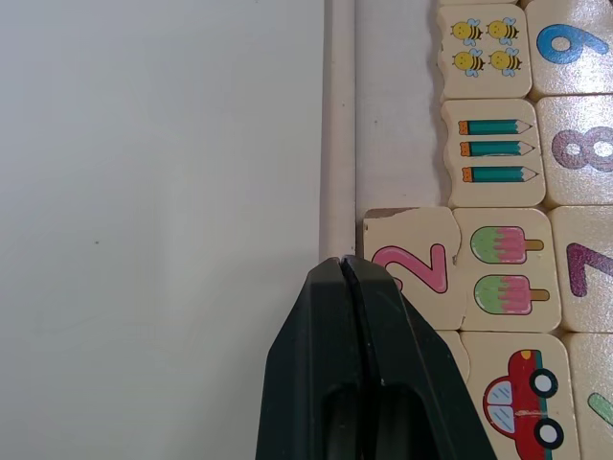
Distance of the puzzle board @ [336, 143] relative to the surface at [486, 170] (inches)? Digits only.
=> 1.8
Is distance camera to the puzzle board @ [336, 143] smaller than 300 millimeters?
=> Yes
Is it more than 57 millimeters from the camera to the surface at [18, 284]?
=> Yes
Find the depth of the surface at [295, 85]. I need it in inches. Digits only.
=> 5.1
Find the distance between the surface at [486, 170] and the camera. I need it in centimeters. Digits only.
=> 11.3
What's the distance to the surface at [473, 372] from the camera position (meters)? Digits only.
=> 0.100
